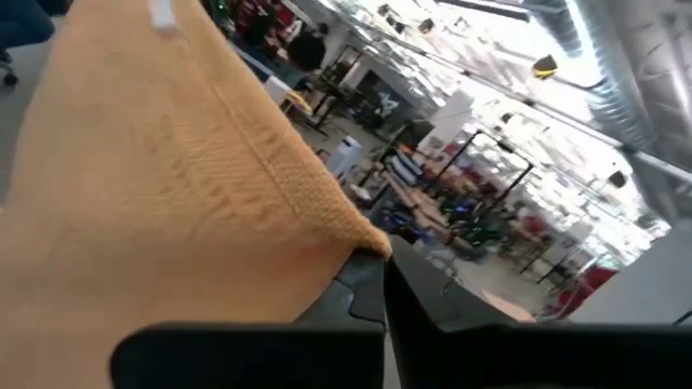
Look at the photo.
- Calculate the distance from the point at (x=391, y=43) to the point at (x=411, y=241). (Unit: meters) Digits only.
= 2.76
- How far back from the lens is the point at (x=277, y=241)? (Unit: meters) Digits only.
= 0.11
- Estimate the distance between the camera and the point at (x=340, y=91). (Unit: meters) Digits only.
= 4.92
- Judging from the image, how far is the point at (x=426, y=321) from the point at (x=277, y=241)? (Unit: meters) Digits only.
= 0.06
